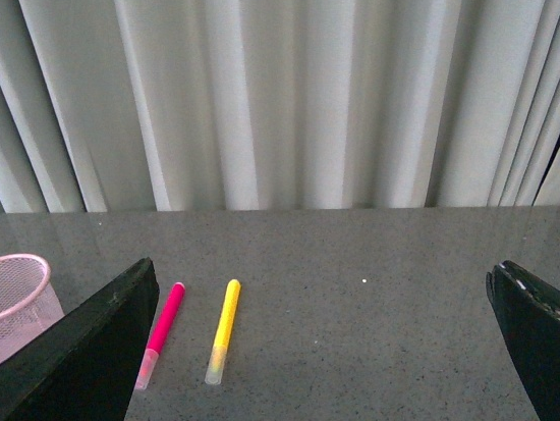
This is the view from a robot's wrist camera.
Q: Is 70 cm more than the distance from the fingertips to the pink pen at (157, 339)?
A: yep
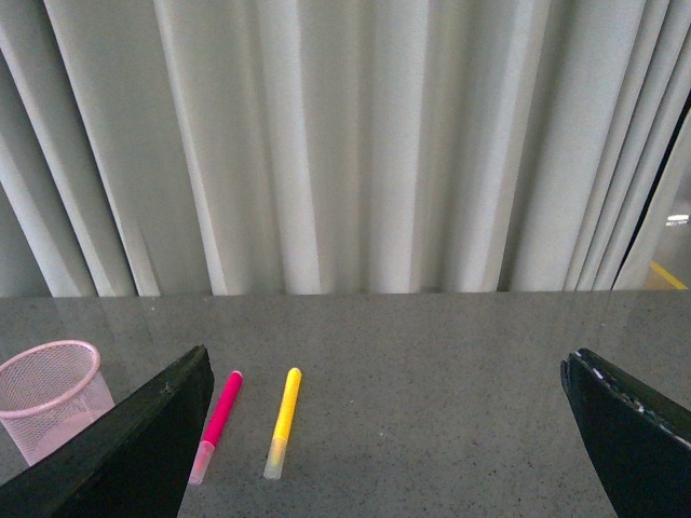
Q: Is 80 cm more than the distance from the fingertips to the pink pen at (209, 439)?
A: yep
